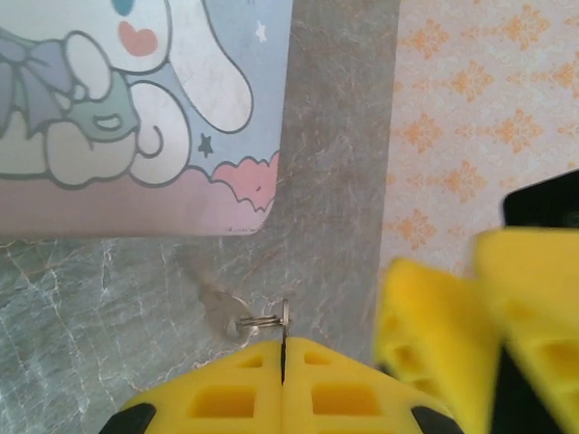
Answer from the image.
From this vantage point, how far off is the surface at column 442, row 150 (centimetres)? -> It's roughly 59.7cm from the lens.
Does the gap between the lens and the surface at column 193, row 48 exceed 20cm? (yes/no) -> No
Give me the depth of the surface at column 21, row 302. Measure in centimetres. -> It's roughly 13.5cm from the lens.
Which has more distance from the camera: the surface at column 321, row 289 or the surface at column 20, row 66? -> That would be the surface at column 321, row 289.
Find the real distance, not the image one, between the surface at column 20, row 66 and the surface at column 321, row 289. Measure in centimetres. -> Around 34.3cm, point to point.
Guess how far the surface at column 314, row 226 is from the lens. Measure in centimetres. -> Maybe 35.5cm.
